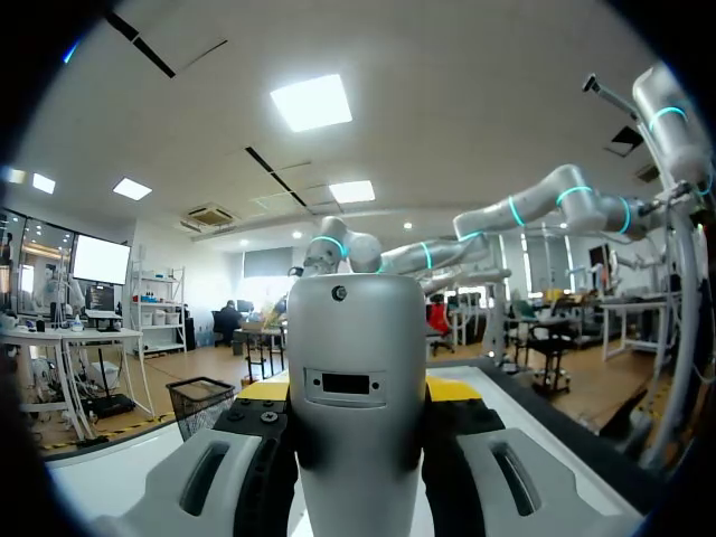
The surface at (331, 478) appears at a camera distance of 7cm.
Of the two, the surface at (459, 280) and the surface at (253, 213), the one nearest the camera is the surface at (459, 280).
The surface at (391, 387) lies at roughly 7cm from the camera.
The estimated distance from the surface at (253, 213) to the surface at (206, 109) is 256cm.
The distance from the camera to the surface at (452, 357) comes out to 336cm.
From the lens, the surface at (248, 199) is about 329cm away.
The surface at (459, 280) and the surface at (452, 357) are 225cm apart.
